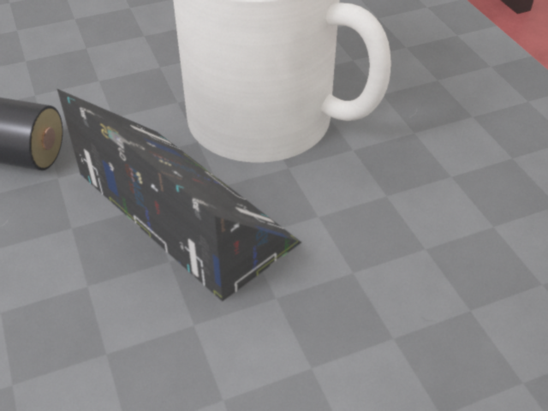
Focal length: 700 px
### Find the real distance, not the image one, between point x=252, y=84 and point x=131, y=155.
about 7.0 cm

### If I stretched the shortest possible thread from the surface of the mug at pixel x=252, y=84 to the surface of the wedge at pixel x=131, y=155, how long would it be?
about 1.0 cm

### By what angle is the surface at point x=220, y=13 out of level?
about 90°

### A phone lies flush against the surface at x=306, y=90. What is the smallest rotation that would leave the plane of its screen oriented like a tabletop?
about 90°

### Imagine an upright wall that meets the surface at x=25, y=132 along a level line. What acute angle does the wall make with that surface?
about 48°

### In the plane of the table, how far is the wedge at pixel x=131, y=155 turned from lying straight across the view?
about 46°

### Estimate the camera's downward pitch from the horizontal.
about 46°

